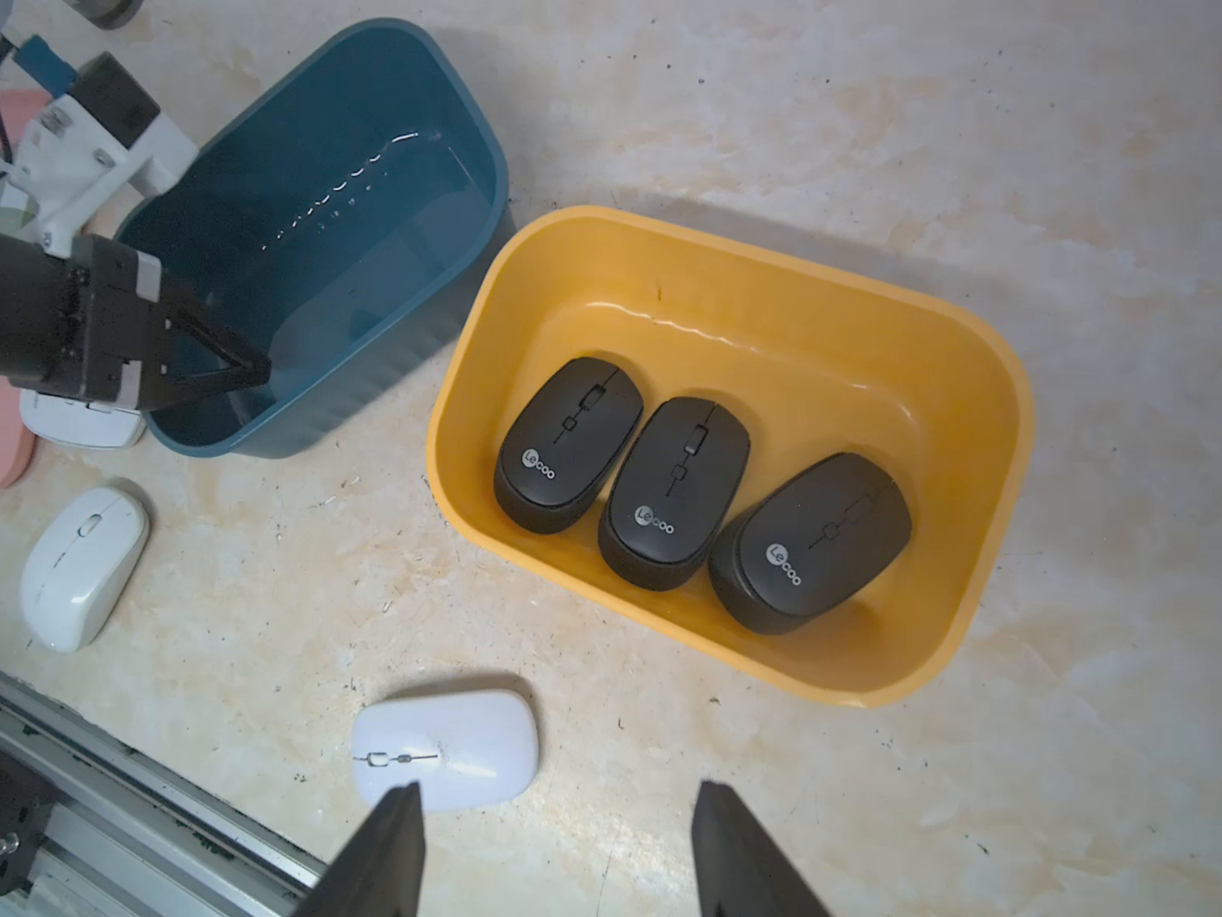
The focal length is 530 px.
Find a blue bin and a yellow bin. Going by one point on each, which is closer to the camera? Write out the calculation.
Blue bin: pixel (335, 226), depth ≈ 35.4 cm
Yellow bin: pixel (846, 363), depth ≈ 27.1 cm
Compare the depths: 27.1 < 35.4
Closer: yellow bin
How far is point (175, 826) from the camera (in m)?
0.337
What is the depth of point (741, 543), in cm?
25.3
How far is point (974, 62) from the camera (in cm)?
28.2
